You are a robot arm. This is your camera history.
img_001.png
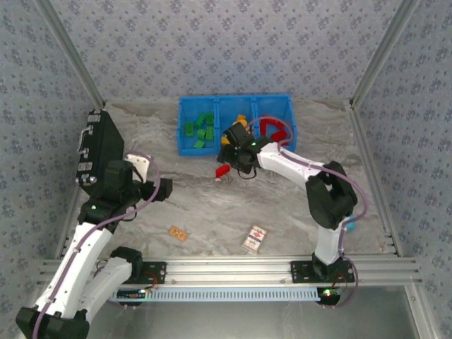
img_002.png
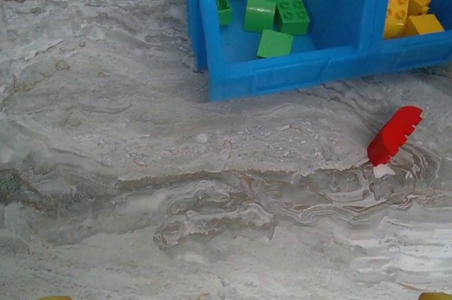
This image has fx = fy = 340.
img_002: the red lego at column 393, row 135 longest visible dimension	6.8cm
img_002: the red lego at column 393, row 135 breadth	2.4cm
